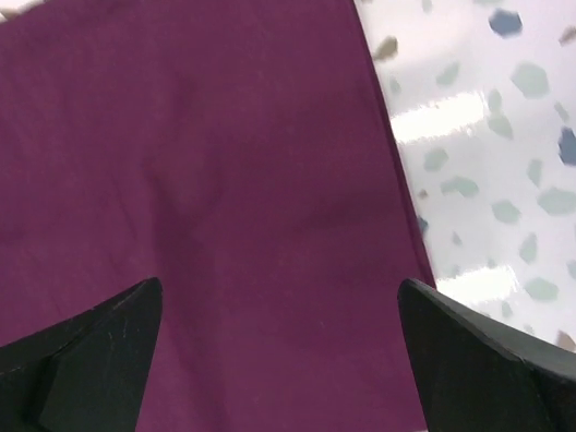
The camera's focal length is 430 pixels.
Q: Which is further off, the spot at <366, 386> or the spot at <493, 348>?
A: the spot at <366, 386>
Q: How far is it from the spot at <493, 348> over to the spot at <133, 102>? Use cm.
A: 23.3 cm
Q: what depth is the spot at <334, 248> at
Use cm.
A: 25.1 cm
Q: Where along the depth axis is the spot at <542, 182>, counting from the camera? Use cm.
A: 23.1 cm
Q: Which one is more in the foreground, the spot at <520, 373> or the spot at <133, 102>?
A: the spot at <520, 373>
